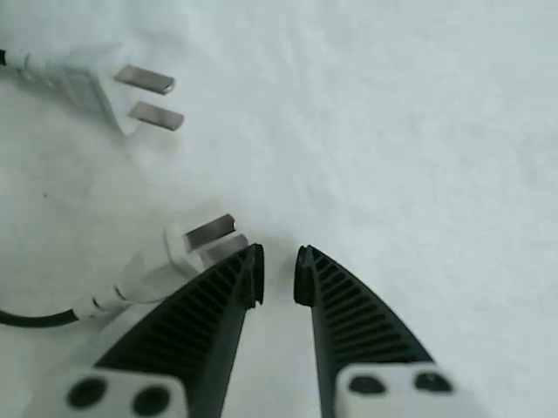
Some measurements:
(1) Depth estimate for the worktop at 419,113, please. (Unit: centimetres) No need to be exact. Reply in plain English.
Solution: 14 cm.
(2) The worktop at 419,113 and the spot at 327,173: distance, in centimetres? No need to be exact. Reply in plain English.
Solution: The distance is about 4 cm.
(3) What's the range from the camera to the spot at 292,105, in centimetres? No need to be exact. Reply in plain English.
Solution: Around 14 cm.
